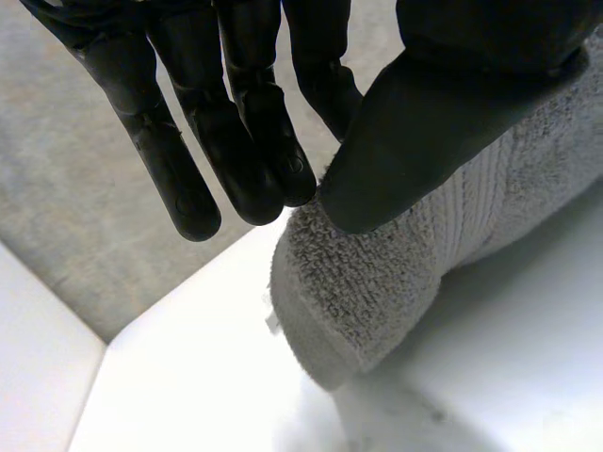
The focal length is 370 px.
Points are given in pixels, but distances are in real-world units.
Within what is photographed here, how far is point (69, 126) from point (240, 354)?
51.6 centimetres

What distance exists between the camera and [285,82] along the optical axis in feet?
2.403

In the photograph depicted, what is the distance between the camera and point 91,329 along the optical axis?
0.679m

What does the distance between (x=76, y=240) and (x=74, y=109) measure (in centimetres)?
22.6

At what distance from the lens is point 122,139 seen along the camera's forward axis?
65.2 centimetres

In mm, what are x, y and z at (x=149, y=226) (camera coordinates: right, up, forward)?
(-285, 5, 687)

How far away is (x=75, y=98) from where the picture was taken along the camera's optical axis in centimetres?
62.0

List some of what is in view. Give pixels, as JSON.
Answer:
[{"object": "towel", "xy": [378, 282]}]

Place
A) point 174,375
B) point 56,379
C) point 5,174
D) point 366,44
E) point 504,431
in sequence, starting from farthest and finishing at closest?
point 366,44, point 5,174, point 56,379, point 174,375, point 504,431

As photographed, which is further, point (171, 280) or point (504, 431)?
point (171, 280)

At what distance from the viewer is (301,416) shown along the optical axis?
25.6 cm

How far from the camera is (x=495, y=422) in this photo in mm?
185

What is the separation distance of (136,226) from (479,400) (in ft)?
2.083

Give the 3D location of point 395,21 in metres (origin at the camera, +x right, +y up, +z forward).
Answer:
(0.200, 0.449, 0.791)

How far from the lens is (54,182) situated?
0.627 m

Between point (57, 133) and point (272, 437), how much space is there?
0.617m

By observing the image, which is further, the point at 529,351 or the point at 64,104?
the point at 64,104

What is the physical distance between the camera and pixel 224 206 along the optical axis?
72.4 cm
